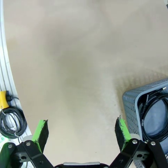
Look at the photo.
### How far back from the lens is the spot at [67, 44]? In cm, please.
35.3 centimeters

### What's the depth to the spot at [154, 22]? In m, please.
0.348 meters

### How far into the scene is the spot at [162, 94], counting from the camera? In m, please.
0.322 meters

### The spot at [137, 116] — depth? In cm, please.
23.2 centimeters

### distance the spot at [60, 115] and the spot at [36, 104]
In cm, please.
7.8 centimeters

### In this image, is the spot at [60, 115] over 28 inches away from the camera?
No

